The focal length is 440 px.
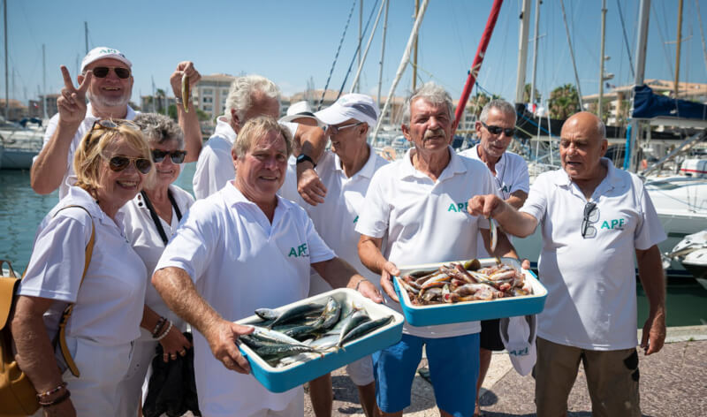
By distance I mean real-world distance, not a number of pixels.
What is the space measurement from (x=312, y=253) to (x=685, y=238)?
9.49 meters

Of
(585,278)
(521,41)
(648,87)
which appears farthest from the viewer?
(521,41)

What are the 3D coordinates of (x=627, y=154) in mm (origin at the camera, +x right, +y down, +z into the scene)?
(6115, -1215, 9820)

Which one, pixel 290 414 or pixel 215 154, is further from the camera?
pixel 215 154

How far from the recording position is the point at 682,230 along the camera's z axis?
962 centimetres

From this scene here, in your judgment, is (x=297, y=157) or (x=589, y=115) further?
(x=297, y=157)

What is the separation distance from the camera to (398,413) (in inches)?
116

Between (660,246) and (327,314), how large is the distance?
10377 millimetres

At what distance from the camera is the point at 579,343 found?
301 centimetres

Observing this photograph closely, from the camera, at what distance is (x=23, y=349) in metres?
2.01

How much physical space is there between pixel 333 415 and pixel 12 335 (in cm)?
250

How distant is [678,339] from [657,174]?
924 cm

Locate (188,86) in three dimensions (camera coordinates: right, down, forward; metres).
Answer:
(-1.31, -0.97, 3.50)

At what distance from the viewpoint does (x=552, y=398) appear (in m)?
3.18

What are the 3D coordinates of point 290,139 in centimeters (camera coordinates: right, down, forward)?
(-37, -41, 259)

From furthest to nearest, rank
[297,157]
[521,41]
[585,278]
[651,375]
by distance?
[521,41]
[651,375]
[297,157]
[585,278]

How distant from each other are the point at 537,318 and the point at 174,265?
8.28ft

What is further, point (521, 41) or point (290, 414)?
point (521, 41)

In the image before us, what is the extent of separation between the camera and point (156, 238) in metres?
2.71

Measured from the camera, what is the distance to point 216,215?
7.63 feet

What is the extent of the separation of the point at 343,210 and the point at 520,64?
9222mm

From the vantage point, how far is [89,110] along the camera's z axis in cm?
346

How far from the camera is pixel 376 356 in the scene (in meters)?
3.04
